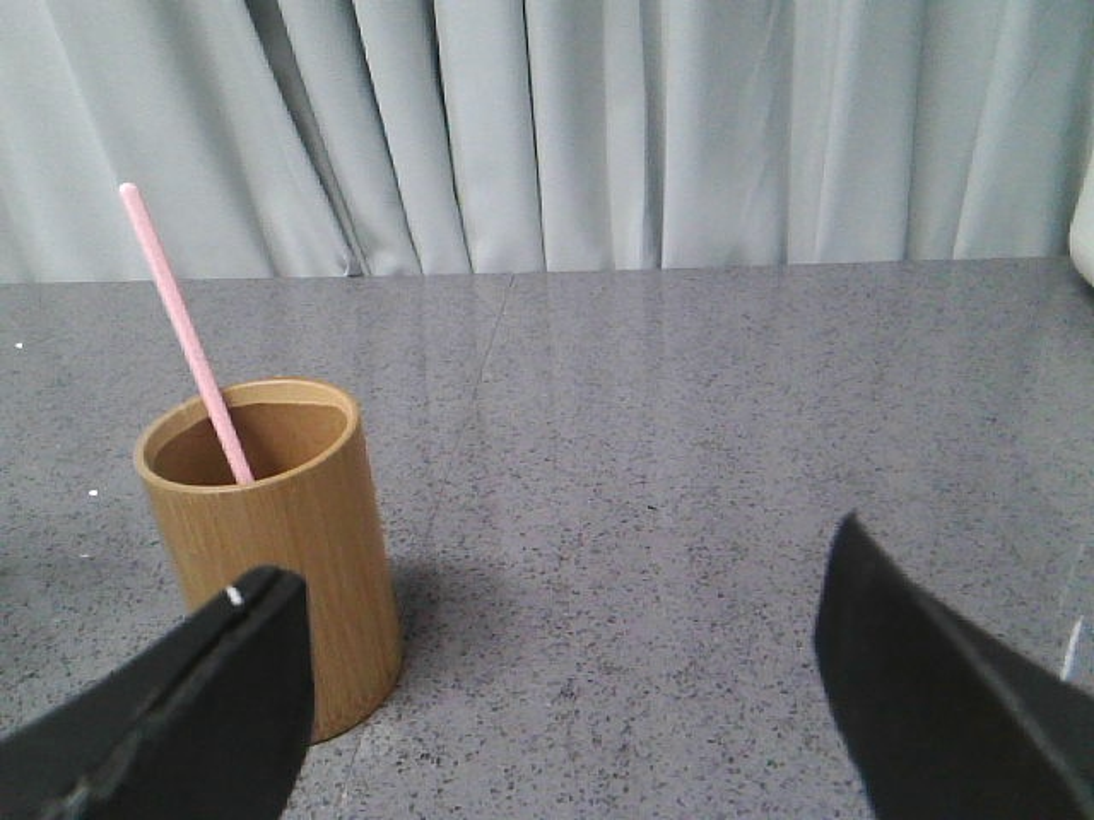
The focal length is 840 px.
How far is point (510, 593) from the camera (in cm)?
41.9
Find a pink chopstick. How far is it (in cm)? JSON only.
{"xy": [185, 332], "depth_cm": 34.2}
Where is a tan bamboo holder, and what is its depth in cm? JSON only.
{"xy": [281, 538], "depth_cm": 30.0}
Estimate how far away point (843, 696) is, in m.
0.11
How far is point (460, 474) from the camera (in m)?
0.52
